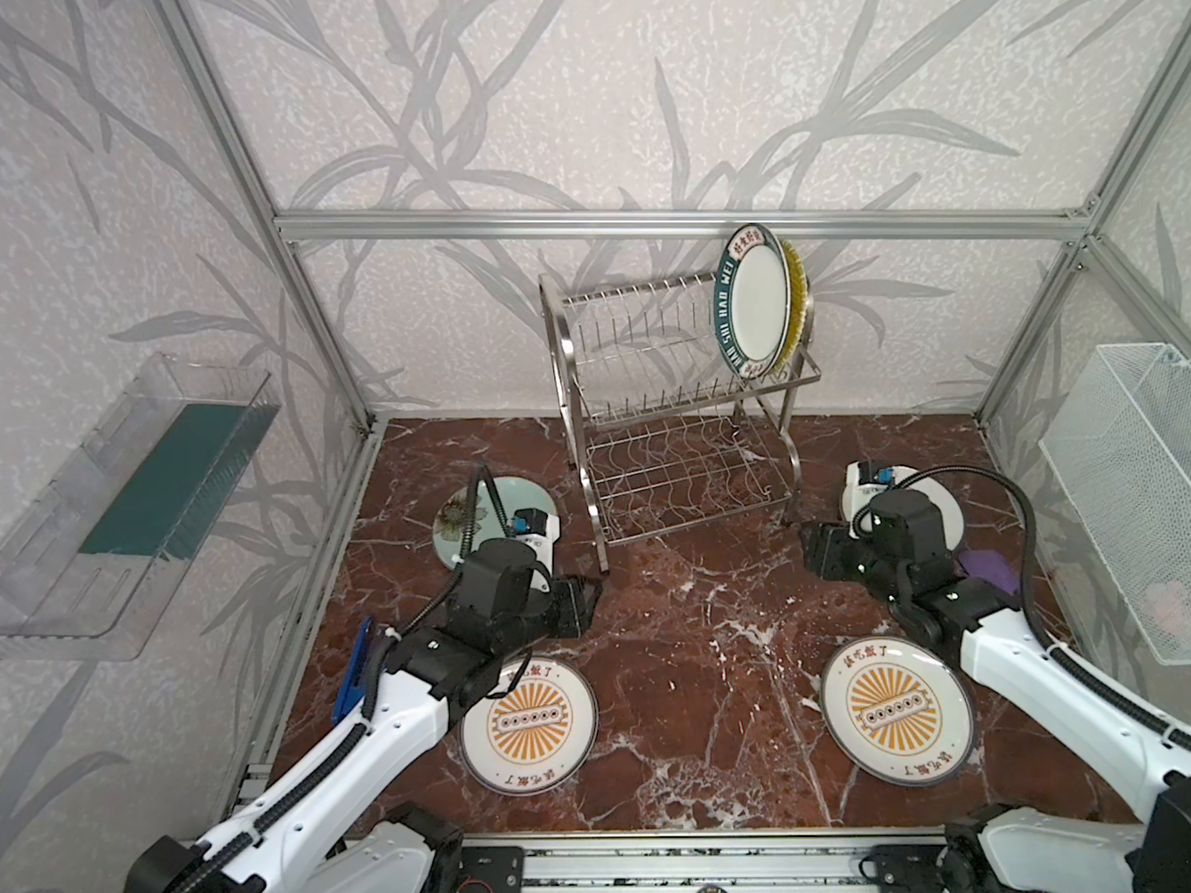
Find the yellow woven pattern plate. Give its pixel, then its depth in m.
(802, 314), 0.808 m
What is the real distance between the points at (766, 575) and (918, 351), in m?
0.516
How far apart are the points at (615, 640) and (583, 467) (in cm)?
25.6
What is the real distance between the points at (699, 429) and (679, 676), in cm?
43.6
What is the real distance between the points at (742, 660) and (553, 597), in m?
0.343
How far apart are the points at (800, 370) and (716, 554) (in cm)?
32.4
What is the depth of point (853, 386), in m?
1.250
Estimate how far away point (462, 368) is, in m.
1.202
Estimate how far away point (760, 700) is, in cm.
89.4
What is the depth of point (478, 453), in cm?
118.8
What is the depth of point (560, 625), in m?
0.723
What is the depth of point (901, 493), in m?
0.676
